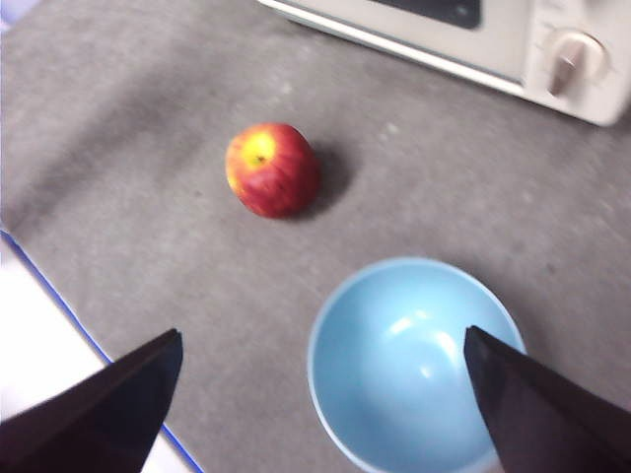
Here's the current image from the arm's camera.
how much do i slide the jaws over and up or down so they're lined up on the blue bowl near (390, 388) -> Right: 44 mm, then down: 129 mm
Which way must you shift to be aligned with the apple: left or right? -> Left
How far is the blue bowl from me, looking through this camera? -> 294 mm
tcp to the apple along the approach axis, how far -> 223 mm
